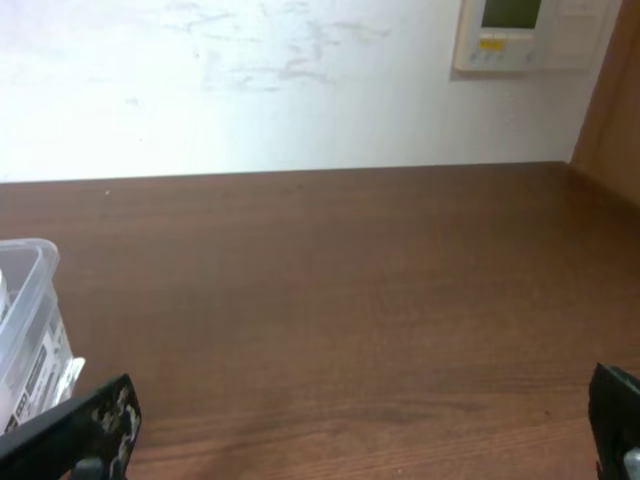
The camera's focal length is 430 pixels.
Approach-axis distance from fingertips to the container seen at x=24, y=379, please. 3.7 inches
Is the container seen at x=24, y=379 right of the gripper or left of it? Left
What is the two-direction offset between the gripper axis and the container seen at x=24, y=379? 6.4 inches to the left; 3.3 inches down
